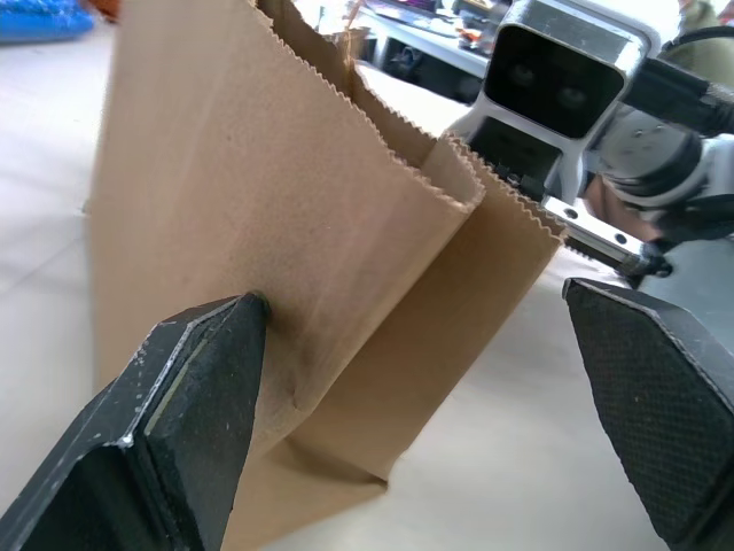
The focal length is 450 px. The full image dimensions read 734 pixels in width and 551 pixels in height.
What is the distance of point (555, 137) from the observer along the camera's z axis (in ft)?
0.519

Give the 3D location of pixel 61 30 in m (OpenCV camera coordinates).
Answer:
(-0.285, -0.230, 0.417)

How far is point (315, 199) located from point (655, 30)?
11.0 cm

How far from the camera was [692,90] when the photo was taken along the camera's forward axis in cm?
14.0

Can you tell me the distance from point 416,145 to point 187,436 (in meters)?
0.070

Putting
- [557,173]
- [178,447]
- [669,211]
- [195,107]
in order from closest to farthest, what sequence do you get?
[178,447] → [195,107] → [557,173] → [669,211]

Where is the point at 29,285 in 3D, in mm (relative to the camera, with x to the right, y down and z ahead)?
(-155, 4, 205)

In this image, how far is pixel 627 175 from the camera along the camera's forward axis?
0.262m

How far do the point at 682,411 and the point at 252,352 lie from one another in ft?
0.230

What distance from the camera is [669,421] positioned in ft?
0.217

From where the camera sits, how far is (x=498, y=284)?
0.095 m

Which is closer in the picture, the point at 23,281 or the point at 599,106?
the point at 599,106

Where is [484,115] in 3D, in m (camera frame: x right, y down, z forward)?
(0.044, -0.061, 0.170)

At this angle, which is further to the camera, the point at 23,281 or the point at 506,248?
the point at 23,281

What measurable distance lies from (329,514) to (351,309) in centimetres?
11.4

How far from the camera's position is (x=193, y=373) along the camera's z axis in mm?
64

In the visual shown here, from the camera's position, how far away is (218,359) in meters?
0.071

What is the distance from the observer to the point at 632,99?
5.83 inches

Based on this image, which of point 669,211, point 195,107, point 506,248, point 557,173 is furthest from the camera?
point 669,211

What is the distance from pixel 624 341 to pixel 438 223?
39 mm

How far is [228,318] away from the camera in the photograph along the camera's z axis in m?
0.078

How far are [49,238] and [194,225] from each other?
0.542ft

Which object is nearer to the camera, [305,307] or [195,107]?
[305,307]
